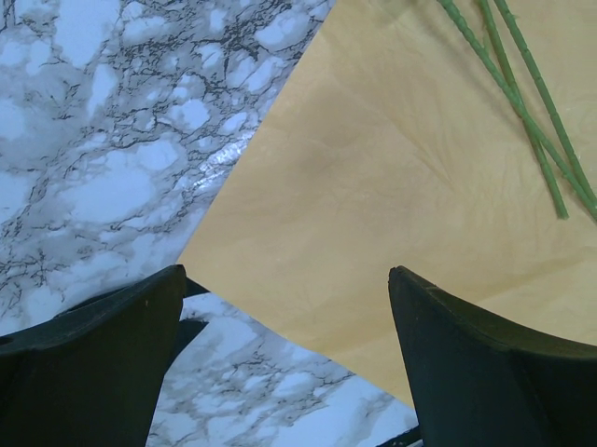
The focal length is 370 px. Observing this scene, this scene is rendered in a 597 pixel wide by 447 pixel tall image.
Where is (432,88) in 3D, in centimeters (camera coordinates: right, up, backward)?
(9.8, 10.5, -27.1)

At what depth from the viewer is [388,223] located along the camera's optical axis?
301mm

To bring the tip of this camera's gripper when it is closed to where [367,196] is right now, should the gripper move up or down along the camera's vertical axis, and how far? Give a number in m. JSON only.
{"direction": "up", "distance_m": 0.044}

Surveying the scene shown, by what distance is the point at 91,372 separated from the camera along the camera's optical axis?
0.084 metres

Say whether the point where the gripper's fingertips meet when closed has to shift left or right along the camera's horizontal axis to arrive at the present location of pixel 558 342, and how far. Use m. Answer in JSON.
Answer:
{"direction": "right", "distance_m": 0.059}

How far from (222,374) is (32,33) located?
32.2cm

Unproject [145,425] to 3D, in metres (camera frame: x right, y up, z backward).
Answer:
(-0.048, -0.061, -0.112)

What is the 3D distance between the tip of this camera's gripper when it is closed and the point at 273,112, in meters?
0.165

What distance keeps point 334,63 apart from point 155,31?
0.133m

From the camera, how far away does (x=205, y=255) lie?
1.018 ft

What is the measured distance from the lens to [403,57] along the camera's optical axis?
0.265m

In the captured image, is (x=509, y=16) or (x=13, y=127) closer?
(x=509, y=16)

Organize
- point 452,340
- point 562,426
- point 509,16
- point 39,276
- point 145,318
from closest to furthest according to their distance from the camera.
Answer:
point 562,426 → point 452,340 → point 145,318 → point 509,16 → point 39,276

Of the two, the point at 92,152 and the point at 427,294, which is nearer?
the point at 427,294

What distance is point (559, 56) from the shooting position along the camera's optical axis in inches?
10.30

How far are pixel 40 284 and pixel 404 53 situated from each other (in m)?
0.363

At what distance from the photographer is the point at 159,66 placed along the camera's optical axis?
271 millimetres

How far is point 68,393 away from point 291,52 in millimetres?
255

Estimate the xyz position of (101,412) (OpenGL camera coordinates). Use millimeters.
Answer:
(-48, -45, -88)

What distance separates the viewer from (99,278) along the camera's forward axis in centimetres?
32.3

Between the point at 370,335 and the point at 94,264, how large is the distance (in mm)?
254

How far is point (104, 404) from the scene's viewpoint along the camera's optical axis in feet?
0.293

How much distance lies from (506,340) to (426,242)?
24.0cm

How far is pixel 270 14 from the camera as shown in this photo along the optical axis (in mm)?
260

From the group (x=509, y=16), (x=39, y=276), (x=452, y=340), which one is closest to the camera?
(x=452, y=340)

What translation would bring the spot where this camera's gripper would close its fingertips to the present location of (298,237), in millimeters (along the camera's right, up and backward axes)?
(4, 11, -157)
